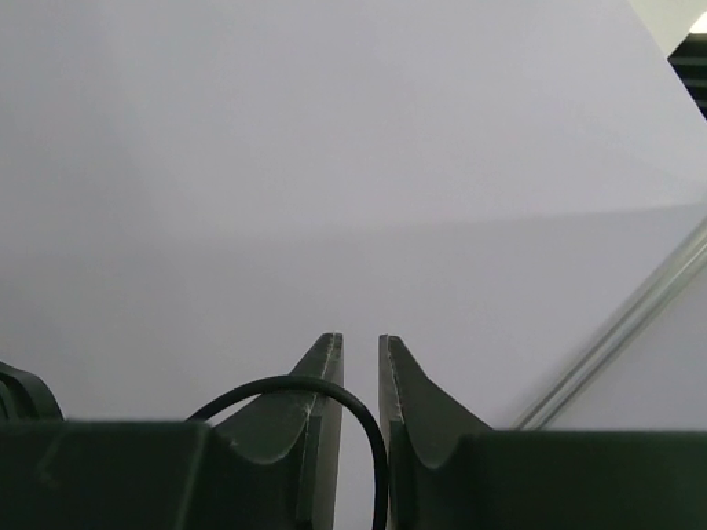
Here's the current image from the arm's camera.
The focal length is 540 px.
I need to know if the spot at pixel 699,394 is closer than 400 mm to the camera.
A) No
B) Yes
A
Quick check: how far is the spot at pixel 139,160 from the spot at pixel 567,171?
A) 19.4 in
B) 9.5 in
A
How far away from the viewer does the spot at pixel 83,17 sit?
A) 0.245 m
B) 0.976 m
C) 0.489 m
C
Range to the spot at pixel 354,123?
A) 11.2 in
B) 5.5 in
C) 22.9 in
C
